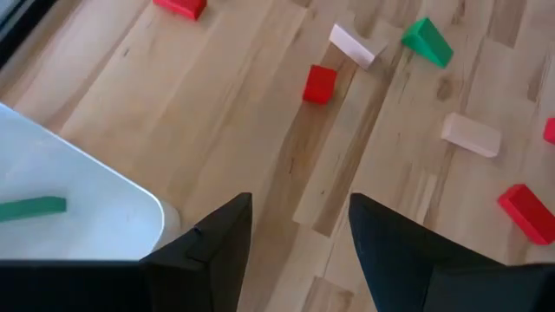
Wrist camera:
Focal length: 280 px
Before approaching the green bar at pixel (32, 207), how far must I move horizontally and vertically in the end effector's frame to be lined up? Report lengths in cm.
24.2 cm left / 7.7 cm down

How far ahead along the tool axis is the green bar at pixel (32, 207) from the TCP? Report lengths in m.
0.132 m

